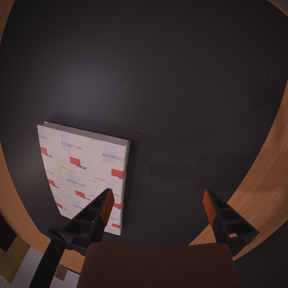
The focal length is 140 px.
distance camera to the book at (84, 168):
14.8 cm.
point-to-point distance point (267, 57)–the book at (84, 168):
23.3 cm.
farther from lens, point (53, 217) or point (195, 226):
Point (53, 217).
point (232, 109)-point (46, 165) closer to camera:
Point (232, 109).
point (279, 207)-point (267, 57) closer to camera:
Point (267, 57).
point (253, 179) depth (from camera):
14.0 cm.
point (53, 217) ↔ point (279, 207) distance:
48.4 cm.
